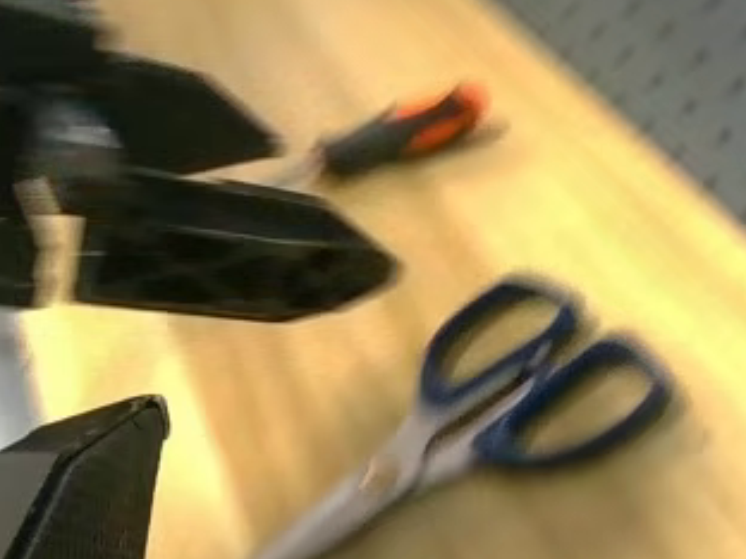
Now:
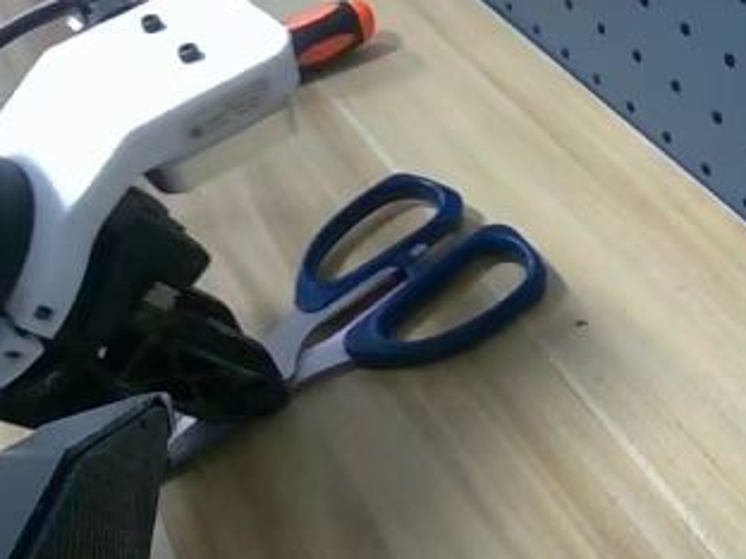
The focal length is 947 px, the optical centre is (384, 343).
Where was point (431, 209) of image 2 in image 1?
[553, 308]
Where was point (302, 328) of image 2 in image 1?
[428, 426]
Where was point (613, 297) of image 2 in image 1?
[739, 413]
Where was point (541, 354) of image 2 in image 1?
[669, 470]
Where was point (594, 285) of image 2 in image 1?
[719, 399]
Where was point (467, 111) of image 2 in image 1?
[582, 205]
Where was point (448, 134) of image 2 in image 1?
[564, 229]
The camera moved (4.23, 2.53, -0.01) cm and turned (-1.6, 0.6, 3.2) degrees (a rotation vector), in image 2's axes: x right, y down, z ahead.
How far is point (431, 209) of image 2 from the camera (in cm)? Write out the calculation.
In image 1: (553, 308)
Lens distortion: small
Without the rotation = (553, 308) rotated by (1.6, -0.6, -3.2) degrees = (540, 272)
Disparity in x = 540 - 431 = 109 px
Pixels from centre = 540 - 384 = 156 px
Depth = (focal length · move right - pixels from centre · move ahead) / disparity = (947 · 4.23 - 156 · (-0.01)) / 109 = (4005.81 - (-1.56)) / 109 = 4007.37 / 109 = 36.8 cm
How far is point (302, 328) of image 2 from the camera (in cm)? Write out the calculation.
In image 1: (428, 426)
Lens distortion: small
Without the rotation = (428, 426) rotated by (1.6, -0.6, -3.2) degrees = (422, 397)
Disparity in x = 422 - 302 = 120 px
Pixels from centre = 422 - 384 = 38 px
Depth = (focal length · move right - pixels from centre · move ahead) / disparity = (947 · 4.23 - 38 · (-0.01)) / 120 = (4005.81 - (-0.38)) / 120 = 4006.19 / 120 = 33.4 cm
